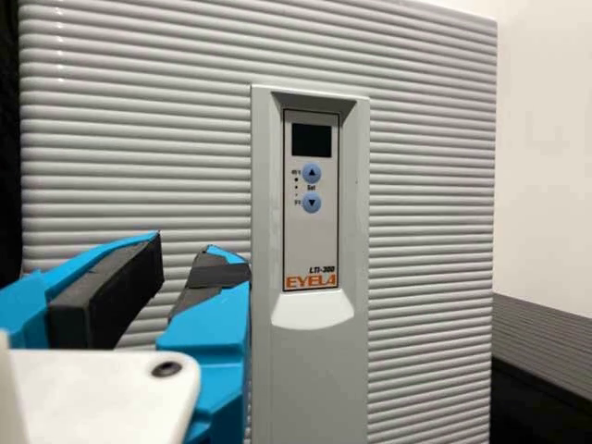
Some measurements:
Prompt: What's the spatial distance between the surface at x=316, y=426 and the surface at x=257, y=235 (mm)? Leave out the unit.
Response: 136

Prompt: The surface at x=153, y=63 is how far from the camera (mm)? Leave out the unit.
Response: 242

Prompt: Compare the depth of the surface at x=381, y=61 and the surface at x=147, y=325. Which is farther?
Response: surface at x=381, y=61

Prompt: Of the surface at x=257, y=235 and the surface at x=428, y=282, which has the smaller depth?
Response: surface at x=257, y=235

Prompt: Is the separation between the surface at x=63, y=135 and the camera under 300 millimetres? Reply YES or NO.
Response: YES

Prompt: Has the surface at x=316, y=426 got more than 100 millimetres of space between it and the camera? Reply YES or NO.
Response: YES

